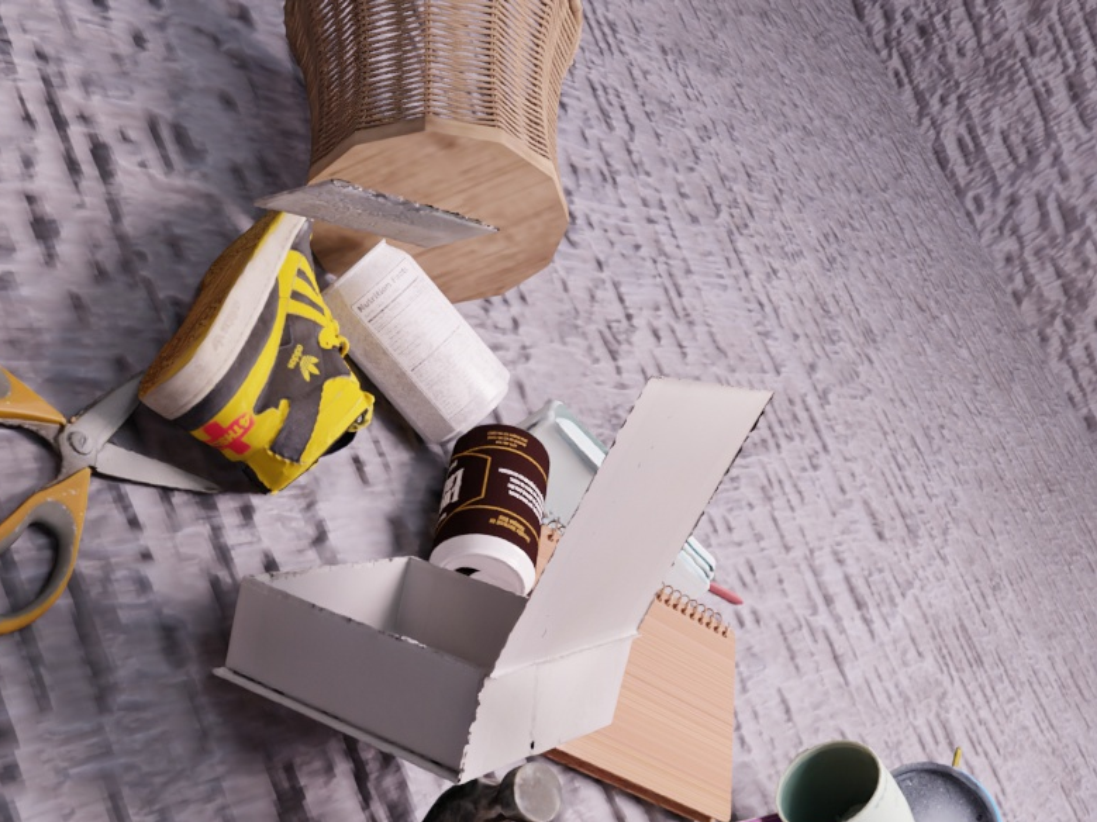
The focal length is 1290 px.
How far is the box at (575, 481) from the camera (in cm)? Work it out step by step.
Edges: (522, 419), (698, 599)
Physical span: about 19.6 cm
Span in the image = sqrt((698 - 522)^2 + (599 - 419)^2) = 252 px
Distance from the camera = focal length * physical span / span in the image = 1290 * 19.6 / 252 = 100.3 cm
